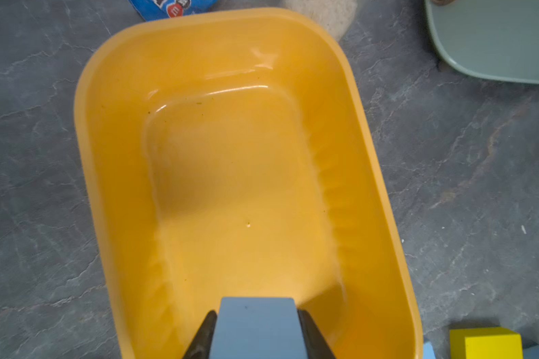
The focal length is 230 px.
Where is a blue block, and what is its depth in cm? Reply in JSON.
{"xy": [257, 354], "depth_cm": 6.9}
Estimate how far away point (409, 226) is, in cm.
21.8
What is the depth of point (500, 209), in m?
0.24
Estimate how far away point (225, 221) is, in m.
0.19
